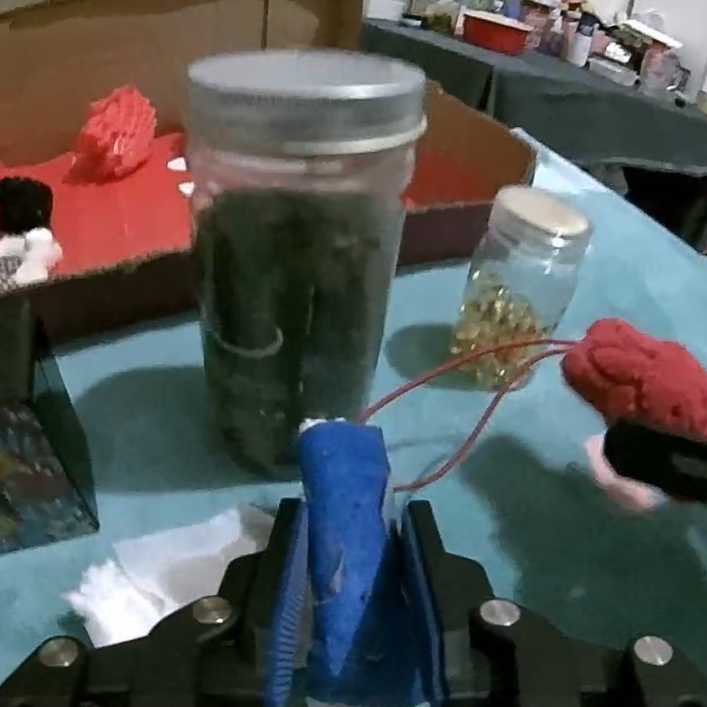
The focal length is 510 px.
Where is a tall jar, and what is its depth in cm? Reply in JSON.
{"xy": [299, 155], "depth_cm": 9.2}
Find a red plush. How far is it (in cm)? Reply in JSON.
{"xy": [628, 373], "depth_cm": 14.4}
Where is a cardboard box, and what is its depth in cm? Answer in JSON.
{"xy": [20, 75], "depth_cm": 27.7}
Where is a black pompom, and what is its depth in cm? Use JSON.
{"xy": [20, 200], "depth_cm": 24.2}
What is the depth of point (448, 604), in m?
0.079
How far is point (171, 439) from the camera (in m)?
0.176
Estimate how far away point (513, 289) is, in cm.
18.2
